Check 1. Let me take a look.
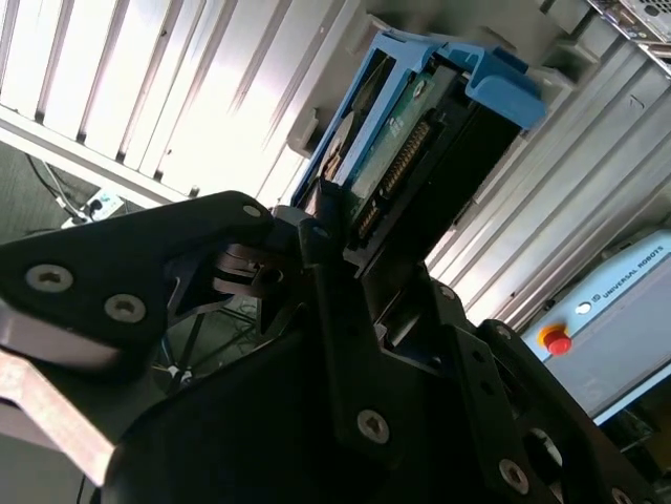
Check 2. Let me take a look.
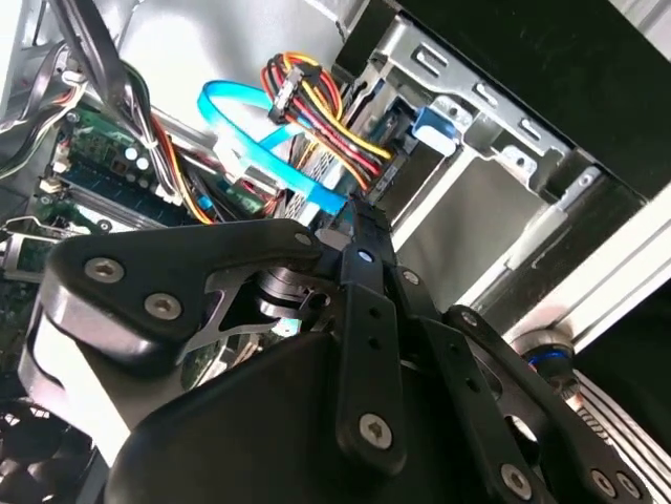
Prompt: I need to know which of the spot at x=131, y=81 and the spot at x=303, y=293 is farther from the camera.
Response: spot at x=131, y=81

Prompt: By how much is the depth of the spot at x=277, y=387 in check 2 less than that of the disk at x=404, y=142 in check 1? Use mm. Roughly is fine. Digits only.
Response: 49

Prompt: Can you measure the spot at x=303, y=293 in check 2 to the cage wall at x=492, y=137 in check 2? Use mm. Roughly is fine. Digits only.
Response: 104

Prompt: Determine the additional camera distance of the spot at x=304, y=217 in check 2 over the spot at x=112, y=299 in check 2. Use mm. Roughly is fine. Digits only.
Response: 119

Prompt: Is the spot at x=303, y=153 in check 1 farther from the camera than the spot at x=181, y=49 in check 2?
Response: Yes

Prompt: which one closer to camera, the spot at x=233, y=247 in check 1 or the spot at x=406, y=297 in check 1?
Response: spot at x=233, y=247 in check 1

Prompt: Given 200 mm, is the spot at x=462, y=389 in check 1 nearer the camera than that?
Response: Yes

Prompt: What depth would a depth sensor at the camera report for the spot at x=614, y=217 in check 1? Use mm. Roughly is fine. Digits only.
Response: 478

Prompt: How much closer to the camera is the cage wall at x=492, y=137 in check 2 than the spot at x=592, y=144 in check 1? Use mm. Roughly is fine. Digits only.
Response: 270

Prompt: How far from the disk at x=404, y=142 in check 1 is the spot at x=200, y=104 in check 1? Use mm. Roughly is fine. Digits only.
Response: 339

